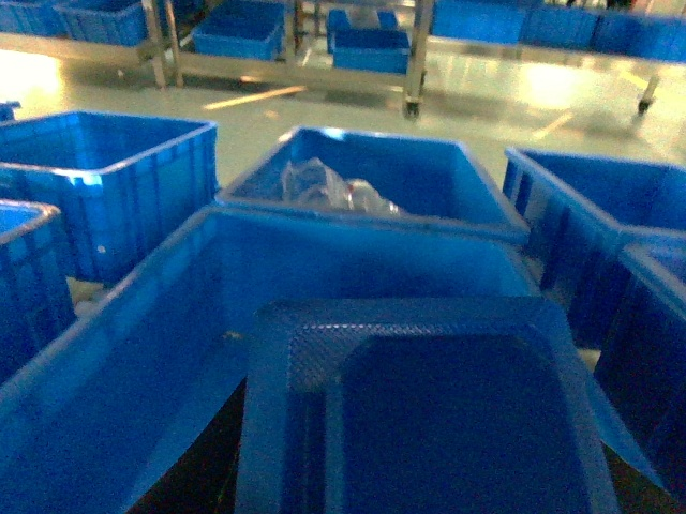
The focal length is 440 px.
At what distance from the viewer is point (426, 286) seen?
47.0 cm

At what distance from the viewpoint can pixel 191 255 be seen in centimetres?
40.2

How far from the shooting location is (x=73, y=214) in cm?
54.8

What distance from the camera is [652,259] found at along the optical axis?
422mm

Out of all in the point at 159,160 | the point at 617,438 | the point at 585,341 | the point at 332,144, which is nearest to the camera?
the point at 617,438

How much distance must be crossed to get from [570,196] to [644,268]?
0.184 meters

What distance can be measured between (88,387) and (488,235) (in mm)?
373

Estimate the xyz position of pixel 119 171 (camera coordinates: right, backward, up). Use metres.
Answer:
(-0.304, -0.558, 0.124)

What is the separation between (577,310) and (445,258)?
21.2 centimetres

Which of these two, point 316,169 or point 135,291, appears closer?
point 135,291

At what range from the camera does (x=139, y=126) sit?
0.888 meters

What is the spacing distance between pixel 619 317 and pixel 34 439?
0.499m

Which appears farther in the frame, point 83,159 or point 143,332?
point 83,159

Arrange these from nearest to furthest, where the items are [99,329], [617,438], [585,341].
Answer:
[617,438], [99,329], [585,341]

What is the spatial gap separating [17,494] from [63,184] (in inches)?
16.66

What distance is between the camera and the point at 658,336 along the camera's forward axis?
38.9 centimetres

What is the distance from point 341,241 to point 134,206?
0.334 m

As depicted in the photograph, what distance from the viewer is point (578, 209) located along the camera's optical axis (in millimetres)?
535

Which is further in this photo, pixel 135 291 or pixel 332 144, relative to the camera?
pixel 332 144

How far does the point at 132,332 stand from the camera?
1.007 ft

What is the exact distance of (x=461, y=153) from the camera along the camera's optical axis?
0.806m

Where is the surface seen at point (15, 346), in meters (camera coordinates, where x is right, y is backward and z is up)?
(-0.303, -0.385, -0.071)

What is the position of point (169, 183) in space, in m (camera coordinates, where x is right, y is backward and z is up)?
(-0.301, -0.706, 0.138)
